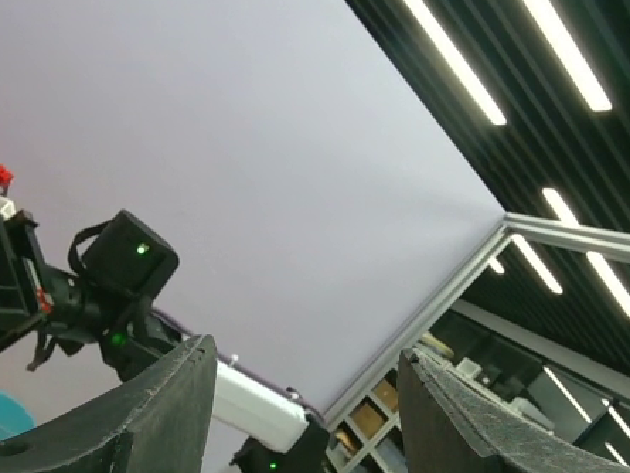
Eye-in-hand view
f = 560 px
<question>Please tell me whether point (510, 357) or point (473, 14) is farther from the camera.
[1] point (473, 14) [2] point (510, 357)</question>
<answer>[2] point (510, 357)</answer>
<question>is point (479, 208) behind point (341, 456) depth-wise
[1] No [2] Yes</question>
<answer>[1] No</answer>
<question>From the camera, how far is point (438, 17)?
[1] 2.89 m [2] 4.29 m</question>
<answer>[1] 2.89 m</answer>
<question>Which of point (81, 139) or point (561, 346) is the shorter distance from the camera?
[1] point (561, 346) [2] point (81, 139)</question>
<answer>[2] point (81, 139)</answer>
